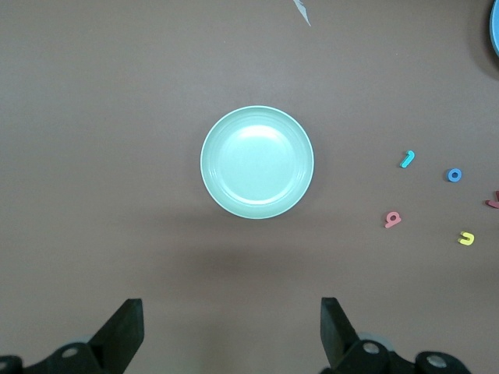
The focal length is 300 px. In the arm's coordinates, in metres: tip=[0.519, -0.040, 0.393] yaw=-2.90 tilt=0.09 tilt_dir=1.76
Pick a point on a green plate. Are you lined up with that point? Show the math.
Green plate: at (257, 153)
Spot straight below the gripper: (247, 186)
Gap right in the image ≈ 0.019 m
Gap up in the image ≈ 0.058 m
Image right, in the arm's axes = (cos(yaw), sin(yaw)) = (cos(-2.90), sin(-2.90)) = (-0.971, -0.239)
Image up, in the arm's axes = (-sin(yaw), cos(yaw)) = (0.239, -0.971)
Move = gap right × image right + gap up × image up = 0.019 × (-0.971, -0.239) + 0.058 × (0.239, -0.971) = (-0.005, -0.061) m
New position = tip + move = (0.519, -0.040) + (-0.005, -0.061) = (0.514, -0.101) m
Distance to move = √((-0.005)² + (-0.061)²) = 0.061 m
Lined up (within 0.02 m)? 0.061 ≥ 0.02, so no
